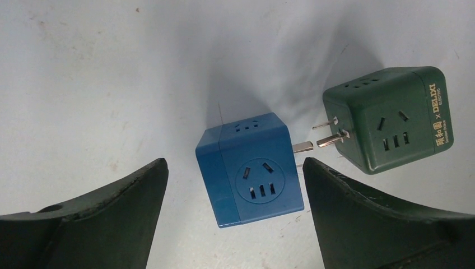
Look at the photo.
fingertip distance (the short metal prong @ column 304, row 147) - 8.2cm.
